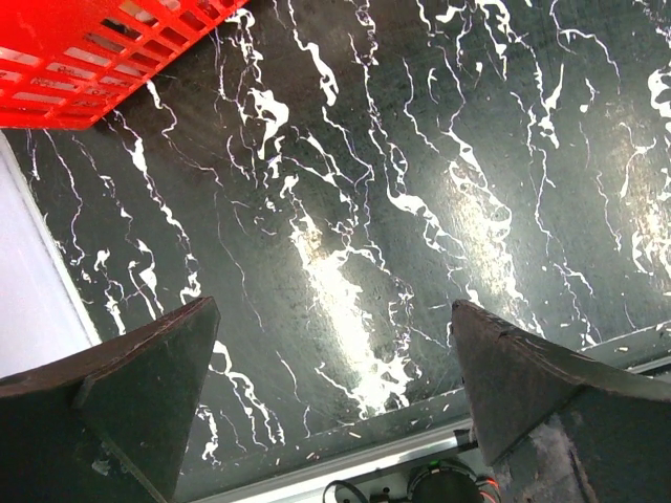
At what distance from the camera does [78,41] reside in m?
0.239

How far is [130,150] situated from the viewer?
0.360 m

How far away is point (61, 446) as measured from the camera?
0.066 meters

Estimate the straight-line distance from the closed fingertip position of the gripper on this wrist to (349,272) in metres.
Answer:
0.213

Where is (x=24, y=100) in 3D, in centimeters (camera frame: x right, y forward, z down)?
(-20.1, 26.0, -10.0)

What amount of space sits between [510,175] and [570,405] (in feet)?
0.979

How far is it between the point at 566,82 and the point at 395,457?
360 millimetres

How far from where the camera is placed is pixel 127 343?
97mm

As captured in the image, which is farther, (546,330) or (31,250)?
(31,250)

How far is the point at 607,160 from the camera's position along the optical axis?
0.331 metres

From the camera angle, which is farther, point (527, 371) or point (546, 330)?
point (546, 330)

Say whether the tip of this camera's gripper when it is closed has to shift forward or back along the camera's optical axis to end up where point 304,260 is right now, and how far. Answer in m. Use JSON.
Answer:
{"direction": "forward", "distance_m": 0.214}

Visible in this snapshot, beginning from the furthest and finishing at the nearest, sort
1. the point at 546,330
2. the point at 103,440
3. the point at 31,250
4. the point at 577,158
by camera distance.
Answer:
the point at 31,250, the point at 546,330, the point at 577,158, the point at 103,440

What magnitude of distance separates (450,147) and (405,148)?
0.037 metres

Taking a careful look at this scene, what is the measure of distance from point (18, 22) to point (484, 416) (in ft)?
0.890

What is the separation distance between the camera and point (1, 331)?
34.7cm

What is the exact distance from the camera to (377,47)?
331mm

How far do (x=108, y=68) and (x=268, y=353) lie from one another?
0.856 feet

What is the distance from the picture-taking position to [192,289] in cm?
37.6

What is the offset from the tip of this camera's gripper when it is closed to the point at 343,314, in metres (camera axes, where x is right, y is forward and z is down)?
(0.008, 0.219, 0.034)

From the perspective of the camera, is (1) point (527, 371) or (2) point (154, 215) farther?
(2) point (154, 215)

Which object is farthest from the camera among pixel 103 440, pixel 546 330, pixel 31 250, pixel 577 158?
pixel 31 250

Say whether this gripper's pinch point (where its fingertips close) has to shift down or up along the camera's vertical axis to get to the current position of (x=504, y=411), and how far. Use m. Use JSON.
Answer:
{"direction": "down", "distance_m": 0.020}

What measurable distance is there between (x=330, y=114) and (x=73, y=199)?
0.811ft

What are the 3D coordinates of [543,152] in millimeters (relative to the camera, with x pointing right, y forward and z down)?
(170, 334, -85)

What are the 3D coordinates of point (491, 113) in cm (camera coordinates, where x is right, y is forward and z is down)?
(12.6, 33.2, -11.6)

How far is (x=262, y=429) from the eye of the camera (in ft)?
1.287
